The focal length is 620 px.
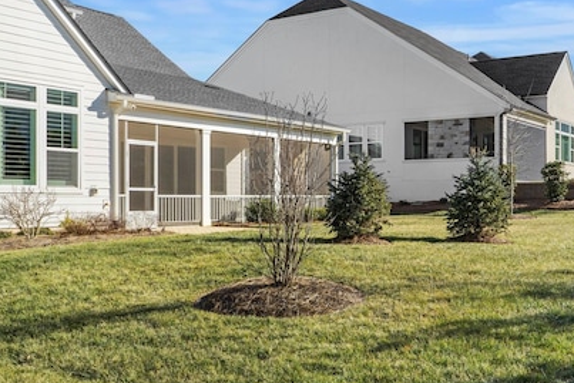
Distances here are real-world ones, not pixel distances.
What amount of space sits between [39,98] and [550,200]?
17.2m

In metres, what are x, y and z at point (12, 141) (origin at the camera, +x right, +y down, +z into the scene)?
(-5.43, -0.99, 12.46)

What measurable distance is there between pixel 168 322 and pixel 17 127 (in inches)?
323

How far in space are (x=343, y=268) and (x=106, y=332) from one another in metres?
3.05

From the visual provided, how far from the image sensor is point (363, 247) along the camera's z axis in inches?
373

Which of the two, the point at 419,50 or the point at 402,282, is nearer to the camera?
the point at 402,282

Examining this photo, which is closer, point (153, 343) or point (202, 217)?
point (153, 343)

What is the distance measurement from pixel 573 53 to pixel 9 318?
101 ft

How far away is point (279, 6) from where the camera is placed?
28.4 m

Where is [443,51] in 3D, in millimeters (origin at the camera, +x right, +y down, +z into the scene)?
(7237, -6442, 28249)

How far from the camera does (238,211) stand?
18232mm

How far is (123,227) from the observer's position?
1371 cm

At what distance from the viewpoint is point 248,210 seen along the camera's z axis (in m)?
17.4

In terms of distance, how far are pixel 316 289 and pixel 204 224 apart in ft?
32.8

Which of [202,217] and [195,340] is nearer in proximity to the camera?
[195,340]

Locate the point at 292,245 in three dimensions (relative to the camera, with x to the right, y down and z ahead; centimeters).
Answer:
(6, 58, 661)

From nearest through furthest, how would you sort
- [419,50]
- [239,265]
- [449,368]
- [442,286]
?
[449,368]
[442,286]
[239,265]
[419,50]

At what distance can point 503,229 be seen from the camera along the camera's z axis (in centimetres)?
1095

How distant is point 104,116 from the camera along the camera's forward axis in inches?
559

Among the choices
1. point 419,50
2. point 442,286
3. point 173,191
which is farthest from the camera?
point 419,50

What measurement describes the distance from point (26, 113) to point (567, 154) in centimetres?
2578

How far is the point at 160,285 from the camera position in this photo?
292 inches

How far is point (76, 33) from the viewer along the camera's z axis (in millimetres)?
13600
